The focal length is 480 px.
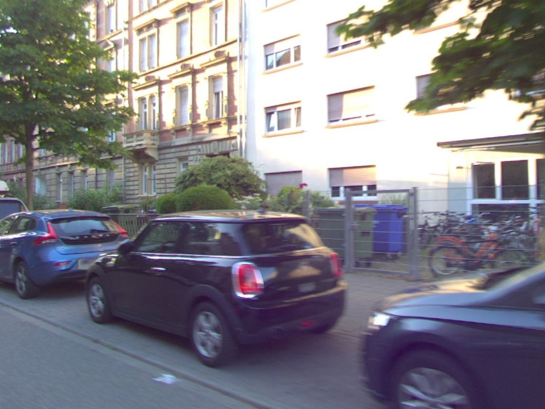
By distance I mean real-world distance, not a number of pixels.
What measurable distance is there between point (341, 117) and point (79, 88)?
9.48 meters

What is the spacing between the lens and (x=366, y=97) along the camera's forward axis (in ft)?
58.3

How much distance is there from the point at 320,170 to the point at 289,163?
171 centimetres

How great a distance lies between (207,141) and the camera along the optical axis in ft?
80.1

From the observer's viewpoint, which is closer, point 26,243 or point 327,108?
point 26,243

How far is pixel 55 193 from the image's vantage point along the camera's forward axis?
38.1 metres

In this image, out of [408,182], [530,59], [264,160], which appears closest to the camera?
[530,59]

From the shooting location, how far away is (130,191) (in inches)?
1185

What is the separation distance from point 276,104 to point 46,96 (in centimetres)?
1008

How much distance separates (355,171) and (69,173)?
2548 centimetres

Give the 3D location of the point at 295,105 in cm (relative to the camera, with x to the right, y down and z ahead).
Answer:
(100, -410, 2033)

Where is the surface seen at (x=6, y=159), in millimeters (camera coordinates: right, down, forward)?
(-24441, -4122, 46494)

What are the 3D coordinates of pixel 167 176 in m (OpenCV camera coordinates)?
(-5.82, -1.54, 27.33)

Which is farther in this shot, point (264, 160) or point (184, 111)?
point (184, 111)

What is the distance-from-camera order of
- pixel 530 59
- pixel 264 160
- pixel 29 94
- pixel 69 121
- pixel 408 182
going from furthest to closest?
pixel 264 160 → pixel 408 182 → pixel 69 121 → pixel 29 94 → pixel 530 59

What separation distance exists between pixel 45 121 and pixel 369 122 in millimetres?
10527

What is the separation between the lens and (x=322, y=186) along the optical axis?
1919 cm

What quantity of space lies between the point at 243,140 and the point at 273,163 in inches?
93.3

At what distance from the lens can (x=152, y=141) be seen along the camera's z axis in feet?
90.8

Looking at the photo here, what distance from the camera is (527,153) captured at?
13518 millimetres

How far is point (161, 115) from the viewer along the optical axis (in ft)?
91.0

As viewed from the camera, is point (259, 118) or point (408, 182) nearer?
point (408, 182)

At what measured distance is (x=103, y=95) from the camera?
49.0 ft
